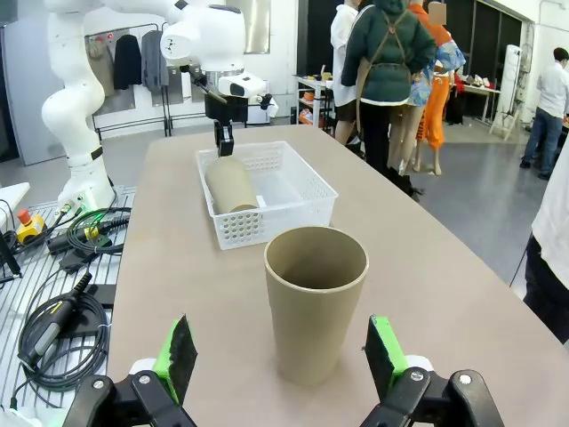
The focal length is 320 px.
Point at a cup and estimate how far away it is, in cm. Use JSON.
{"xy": [316, 266], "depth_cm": 31.2}
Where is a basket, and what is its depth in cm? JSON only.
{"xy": [279, 191], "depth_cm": 69.3}
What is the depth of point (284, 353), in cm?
29.4
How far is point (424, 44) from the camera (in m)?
1.687
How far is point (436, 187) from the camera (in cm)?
257.9
